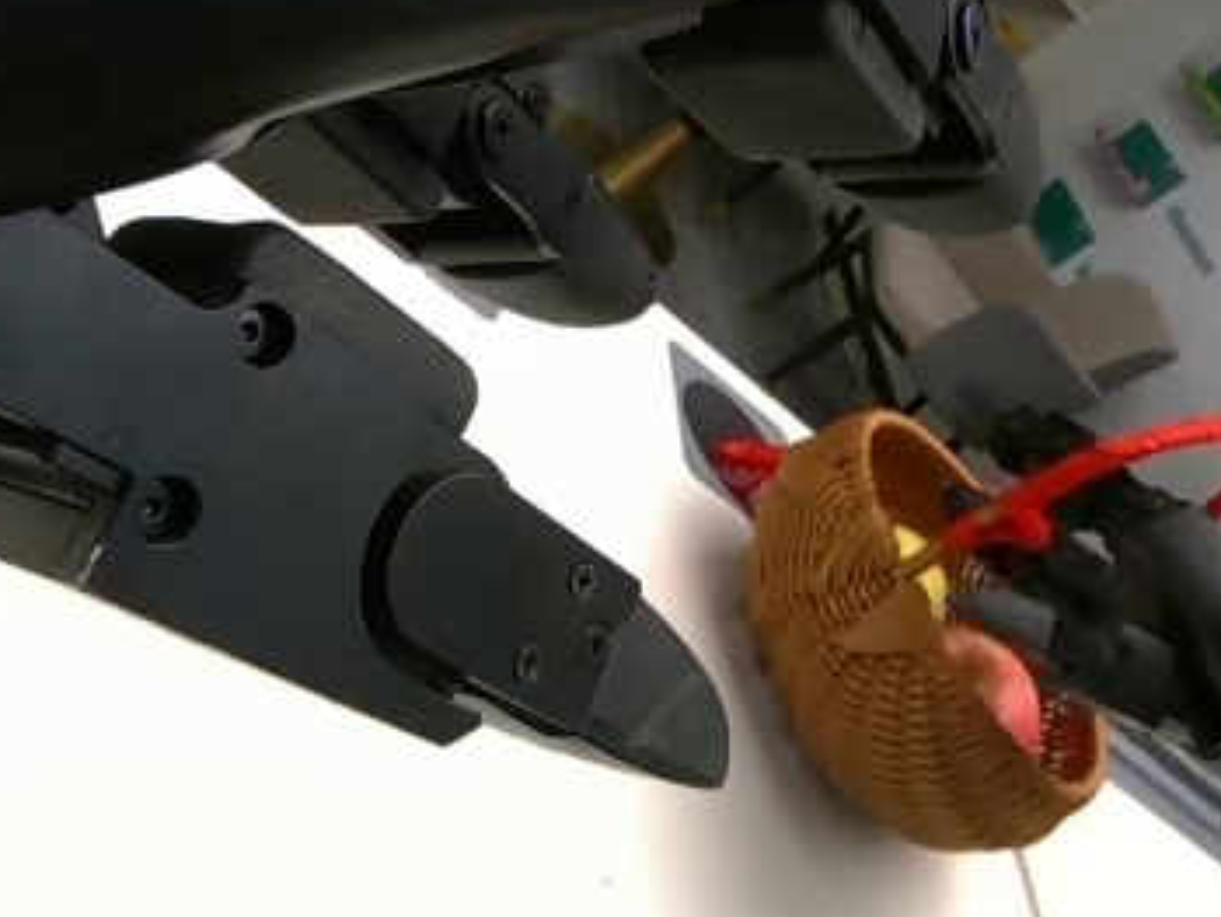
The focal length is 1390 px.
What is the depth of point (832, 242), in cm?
350.7
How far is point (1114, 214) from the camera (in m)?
3.593
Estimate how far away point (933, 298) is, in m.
3.080
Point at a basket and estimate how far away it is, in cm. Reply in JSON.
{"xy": [905, 639], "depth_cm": 50.9}
